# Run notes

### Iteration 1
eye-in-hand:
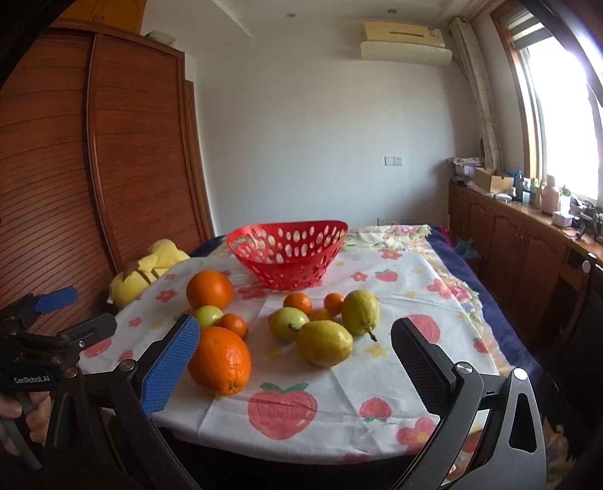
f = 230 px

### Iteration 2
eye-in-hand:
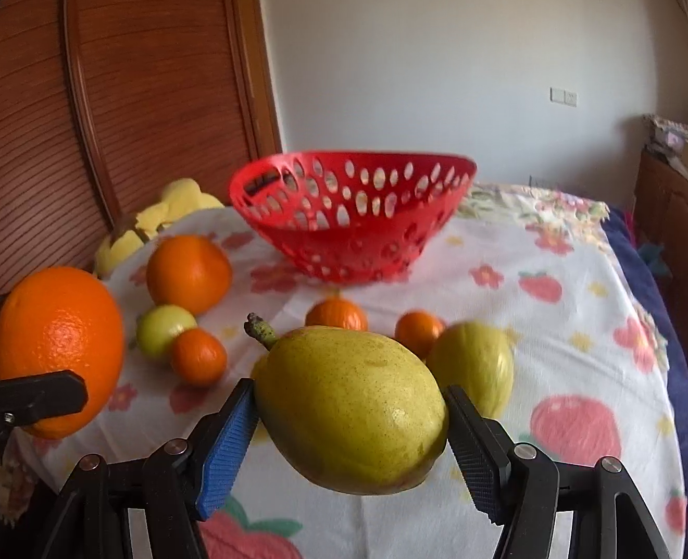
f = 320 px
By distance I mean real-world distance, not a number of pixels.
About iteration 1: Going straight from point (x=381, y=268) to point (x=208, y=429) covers 0.45 meters.
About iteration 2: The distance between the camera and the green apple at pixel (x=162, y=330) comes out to 0.23 meters.
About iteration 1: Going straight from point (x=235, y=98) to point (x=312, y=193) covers 1.28 meters.
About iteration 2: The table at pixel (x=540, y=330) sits 0.23 meters from the camera.
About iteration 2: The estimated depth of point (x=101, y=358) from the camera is 0.11 meters.
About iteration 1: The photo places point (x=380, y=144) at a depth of 1.89 meters.
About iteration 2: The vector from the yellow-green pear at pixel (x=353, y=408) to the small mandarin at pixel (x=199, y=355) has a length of 0.16 meters.
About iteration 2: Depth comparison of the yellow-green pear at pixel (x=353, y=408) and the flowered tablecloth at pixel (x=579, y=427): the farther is the flowered tablecloth.
